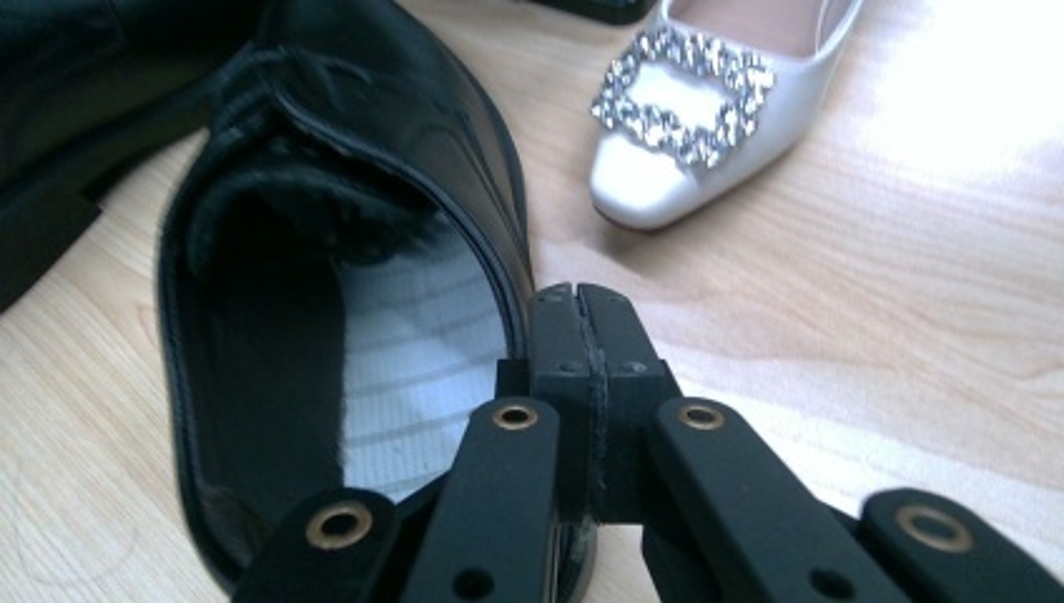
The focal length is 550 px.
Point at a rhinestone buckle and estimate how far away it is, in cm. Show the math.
Location: (696, 54)
Edge pixels: (618, 60), (757, 129)
Size in pixels = √((757 - 618)² + (129 - 60)²) = 155 px
Physical size ≈ 5.6 cm
Depth = focal length × physical size / size in pixels = 550 × 5.6 / 155 = 19.9 cm
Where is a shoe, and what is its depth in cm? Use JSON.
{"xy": [706, 104], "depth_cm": 18.3}
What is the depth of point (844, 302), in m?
0.188
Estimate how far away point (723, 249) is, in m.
0.203
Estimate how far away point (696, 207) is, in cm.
19.3
